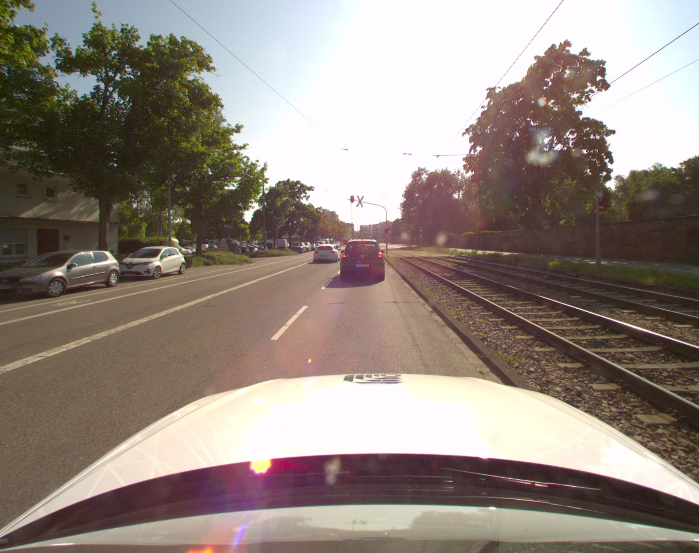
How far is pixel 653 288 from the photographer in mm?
9680

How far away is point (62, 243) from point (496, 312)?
27.7m

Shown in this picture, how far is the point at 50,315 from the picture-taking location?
8.53m

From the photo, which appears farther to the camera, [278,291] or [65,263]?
[65,263]

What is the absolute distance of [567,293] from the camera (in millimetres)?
9824

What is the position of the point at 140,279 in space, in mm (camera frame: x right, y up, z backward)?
(-9909, -78, -17403)

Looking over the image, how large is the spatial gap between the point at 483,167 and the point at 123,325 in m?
28.1

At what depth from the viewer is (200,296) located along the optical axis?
10.5 meters

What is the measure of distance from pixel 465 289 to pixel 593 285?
4.60 metres

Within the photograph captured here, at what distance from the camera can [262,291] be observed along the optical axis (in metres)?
11.0

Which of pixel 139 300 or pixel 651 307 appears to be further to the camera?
pixel 139 300

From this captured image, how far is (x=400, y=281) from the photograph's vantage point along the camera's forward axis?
45.0ft

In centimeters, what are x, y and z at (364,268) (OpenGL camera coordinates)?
(60, 34, -1356)

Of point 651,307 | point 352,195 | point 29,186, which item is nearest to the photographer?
point 651,307

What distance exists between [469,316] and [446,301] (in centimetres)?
189

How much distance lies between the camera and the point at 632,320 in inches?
257

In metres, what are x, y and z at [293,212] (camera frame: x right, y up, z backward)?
(-9.63, 11.11, -60.84)

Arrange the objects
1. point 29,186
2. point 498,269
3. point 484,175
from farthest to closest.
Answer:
1. point 484,175
2. point 29,186
3. point 498,269

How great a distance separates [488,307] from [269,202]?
138 feet

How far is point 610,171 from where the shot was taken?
26.6m

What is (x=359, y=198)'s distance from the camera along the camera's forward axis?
3680 cm

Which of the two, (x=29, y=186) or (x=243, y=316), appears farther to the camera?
(x=29, y=186)

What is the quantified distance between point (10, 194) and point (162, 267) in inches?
445
